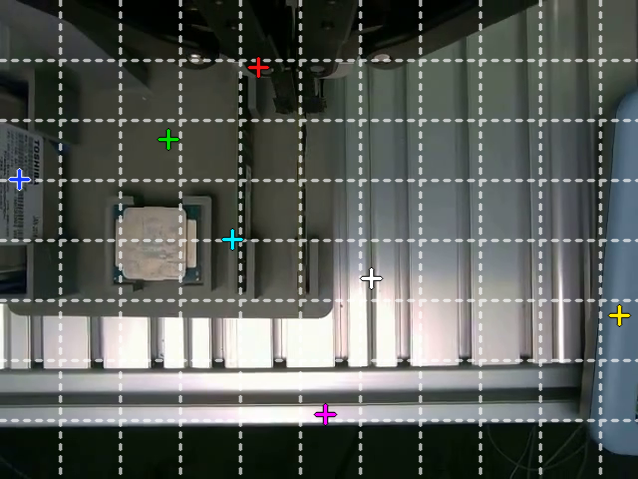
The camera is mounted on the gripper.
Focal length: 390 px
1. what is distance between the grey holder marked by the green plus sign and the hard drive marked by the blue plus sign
Approx. 8.1 cm.
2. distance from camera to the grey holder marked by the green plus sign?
Approx. 24.4 cm.
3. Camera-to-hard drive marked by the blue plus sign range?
Approx. 20.4 cm.
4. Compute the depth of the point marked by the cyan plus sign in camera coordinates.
Approx. 24.4 cm.
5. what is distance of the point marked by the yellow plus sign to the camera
Approx. 21.9 cm.
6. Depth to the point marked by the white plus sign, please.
Approx. 25.3 cm.
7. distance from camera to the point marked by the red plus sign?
Approx. 10.7 cm.
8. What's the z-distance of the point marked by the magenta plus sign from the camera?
Approx. 25.2 cm.
